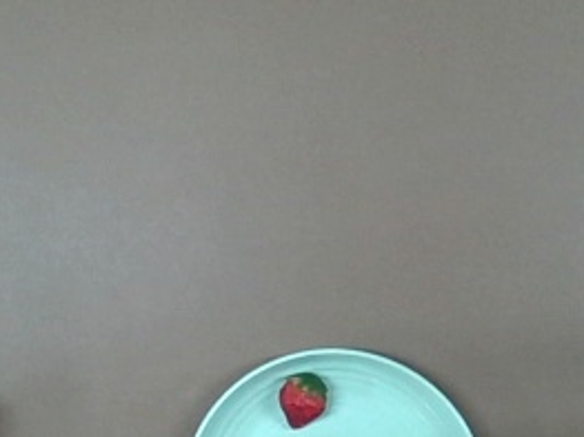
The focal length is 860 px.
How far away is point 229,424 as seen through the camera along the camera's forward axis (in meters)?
0.564

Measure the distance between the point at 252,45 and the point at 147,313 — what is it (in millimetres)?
193

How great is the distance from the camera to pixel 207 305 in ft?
1.906

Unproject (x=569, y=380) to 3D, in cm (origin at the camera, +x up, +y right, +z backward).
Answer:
(-10.8, 18.5, -56.5)

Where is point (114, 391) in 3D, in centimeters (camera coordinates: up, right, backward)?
(-11.9, -12.2, -57.9)

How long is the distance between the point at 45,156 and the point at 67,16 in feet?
0.312

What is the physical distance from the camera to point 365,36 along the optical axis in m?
0.591

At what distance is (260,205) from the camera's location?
58.5cm

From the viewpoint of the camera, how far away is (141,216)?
587 mm

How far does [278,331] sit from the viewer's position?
0.577 meters

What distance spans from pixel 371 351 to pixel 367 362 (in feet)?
0.063

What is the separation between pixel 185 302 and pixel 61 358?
0.094m

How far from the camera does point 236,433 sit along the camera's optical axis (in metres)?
0.566

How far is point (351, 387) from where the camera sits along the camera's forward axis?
1.858ft

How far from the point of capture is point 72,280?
58.6 cm

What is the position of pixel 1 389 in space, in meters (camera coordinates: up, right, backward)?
(-0.118, -0.201, -0.581)

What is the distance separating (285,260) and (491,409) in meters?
0.171

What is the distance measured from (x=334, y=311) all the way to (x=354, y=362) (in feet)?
0.126
